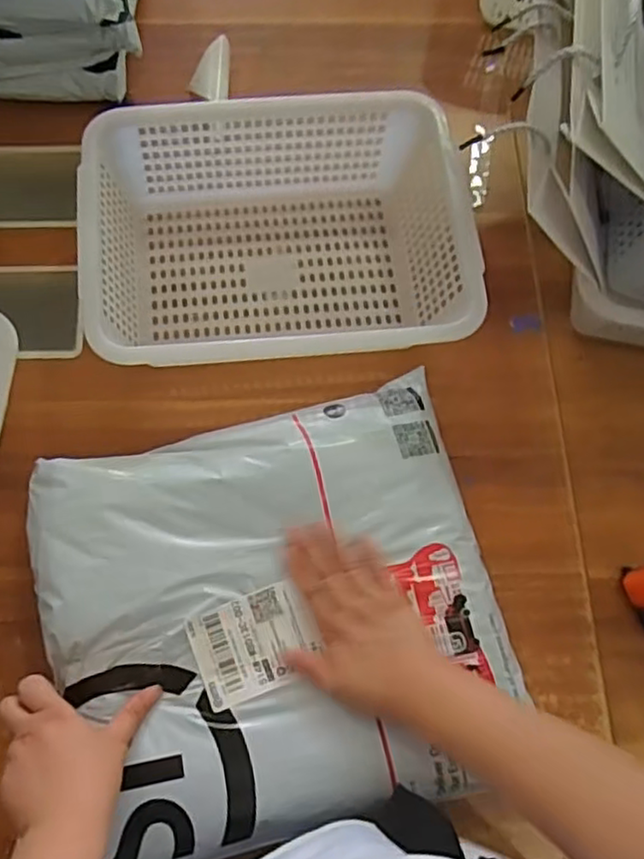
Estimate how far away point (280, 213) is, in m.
0.584
